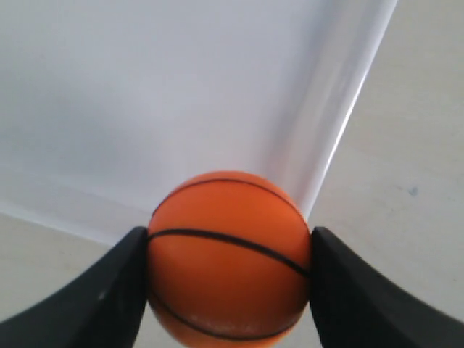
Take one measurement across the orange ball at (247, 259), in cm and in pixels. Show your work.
Actual size: about 4.9 cm
Edges: (148, 259), (309, 259)
Size in the image = 309 - 148 = 161 px
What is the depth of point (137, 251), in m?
0.102
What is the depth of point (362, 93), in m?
0.162
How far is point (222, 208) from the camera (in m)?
0.102
